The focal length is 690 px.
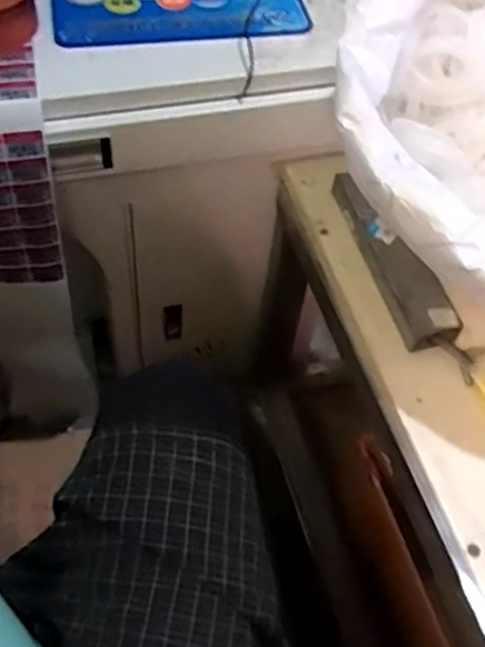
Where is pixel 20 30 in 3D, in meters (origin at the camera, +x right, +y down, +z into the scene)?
(-0.205, -0.271, 0.622)

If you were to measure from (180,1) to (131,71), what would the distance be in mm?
113

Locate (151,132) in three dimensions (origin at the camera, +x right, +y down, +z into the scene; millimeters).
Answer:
(-86, -181, 646)

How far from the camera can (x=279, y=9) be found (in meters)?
0.689

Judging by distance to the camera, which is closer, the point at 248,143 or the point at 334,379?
the point at 248,143

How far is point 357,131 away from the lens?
50.8 centimetres

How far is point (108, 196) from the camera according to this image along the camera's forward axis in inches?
27.87

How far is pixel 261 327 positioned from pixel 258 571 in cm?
51.9

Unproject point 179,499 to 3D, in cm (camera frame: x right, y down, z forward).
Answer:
(-4.3, 11.9, 47.8)

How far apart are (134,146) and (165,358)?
402mm

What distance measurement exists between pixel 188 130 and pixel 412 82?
21.7cm

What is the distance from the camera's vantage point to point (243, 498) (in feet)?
1.649

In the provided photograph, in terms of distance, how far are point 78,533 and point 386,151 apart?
35.4 centimetres

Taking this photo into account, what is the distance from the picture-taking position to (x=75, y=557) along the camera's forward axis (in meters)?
0.498

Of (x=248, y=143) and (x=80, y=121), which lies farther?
(x=248, y=143)

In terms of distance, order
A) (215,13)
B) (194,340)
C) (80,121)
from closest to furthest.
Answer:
1. (80,121)
2. (215,13)
3. (194,340)

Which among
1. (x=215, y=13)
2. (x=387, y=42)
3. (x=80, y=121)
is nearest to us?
(x=387, y=42)

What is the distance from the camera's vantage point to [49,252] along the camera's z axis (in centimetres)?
71.7

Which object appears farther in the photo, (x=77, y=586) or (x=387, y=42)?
(x=387, y=42)

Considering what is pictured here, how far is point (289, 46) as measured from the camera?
66.5 centimetres

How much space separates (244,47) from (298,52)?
0.182 ft

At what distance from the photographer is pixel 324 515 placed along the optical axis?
1.072m

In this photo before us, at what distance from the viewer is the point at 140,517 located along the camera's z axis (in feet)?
1.548
